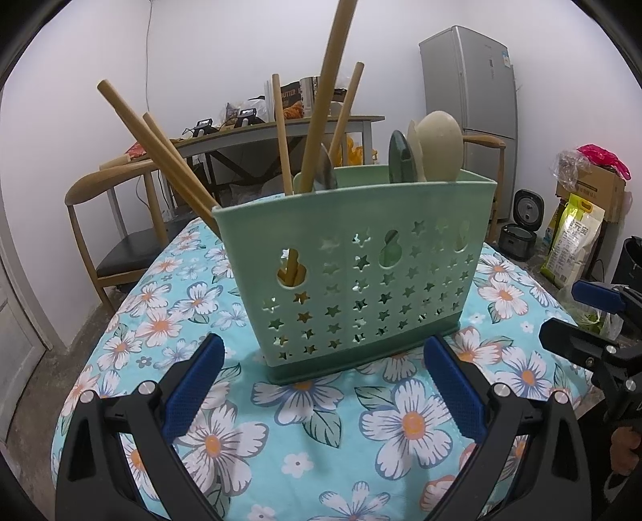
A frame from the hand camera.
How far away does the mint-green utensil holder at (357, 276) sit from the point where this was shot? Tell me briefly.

Estimated at 0.143 m.

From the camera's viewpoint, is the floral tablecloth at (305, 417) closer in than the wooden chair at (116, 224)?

Yes.

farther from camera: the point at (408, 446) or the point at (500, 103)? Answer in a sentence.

My answer is the point at (500, 103).

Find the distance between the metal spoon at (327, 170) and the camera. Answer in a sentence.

I'd say 0.114 m.

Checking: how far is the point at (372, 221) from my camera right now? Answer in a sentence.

The depth is 0.126 m.

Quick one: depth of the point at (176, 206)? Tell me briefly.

Approximately 1.462 m.

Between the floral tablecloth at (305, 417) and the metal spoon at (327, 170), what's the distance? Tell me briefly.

Just about 0.150 m.

